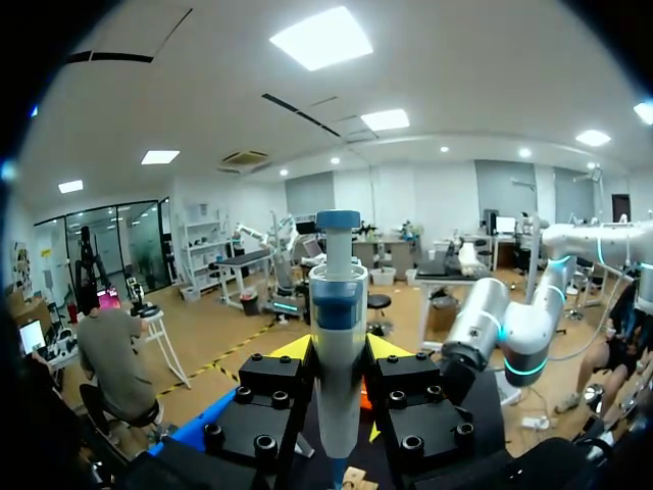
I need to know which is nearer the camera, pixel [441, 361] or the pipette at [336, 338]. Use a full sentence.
Weighing pixel [441, 361] against the pipette at [336, 338] for camera distance, the nearer is the pipette at [336, 338].
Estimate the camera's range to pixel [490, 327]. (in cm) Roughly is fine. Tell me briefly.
Pixel [490, 327] lies at roughly 28 centimeters from the camera.
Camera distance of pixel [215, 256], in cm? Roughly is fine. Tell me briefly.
The z-distance from the camera to pixel [215, 256] is 438 centimeters.
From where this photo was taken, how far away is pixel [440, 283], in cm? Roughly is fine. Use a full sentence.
Relative to the camera, pixel [440, 283] sits at a depth of 160 centimeters.
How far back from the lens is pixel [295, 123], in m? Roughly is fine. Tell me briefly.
Pixel [295, 123] lies at roughly 2.51 meters from the camera.
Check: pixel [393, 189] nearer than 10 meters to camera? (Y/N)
Y.
